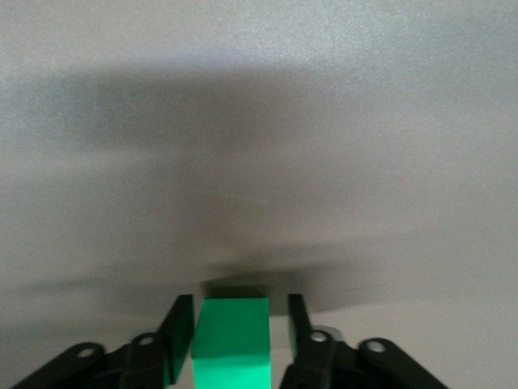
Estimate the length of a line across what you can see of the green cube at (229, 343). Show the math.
Physical span ≈ 3.4 cm
Opposite edges: (192, 343), (270, 343)
Span in pixels = 270 - 192 = 78 px
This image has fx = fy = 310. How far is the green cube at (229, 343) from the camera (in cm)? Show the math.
Depth = focal length · physical span / span in pixels = 310 · 3.4 / 78 = 13.5 cm
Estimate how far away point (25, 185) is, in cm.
14.3
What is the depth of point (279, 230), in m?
0.152
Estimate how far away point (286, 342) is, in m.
0.177
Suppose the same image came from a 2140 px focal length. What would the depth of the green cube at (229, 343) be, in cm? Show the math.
Depth = focal length · physical span / span in pixels = 2140 · 3.4 / 78 = 93.3 cm
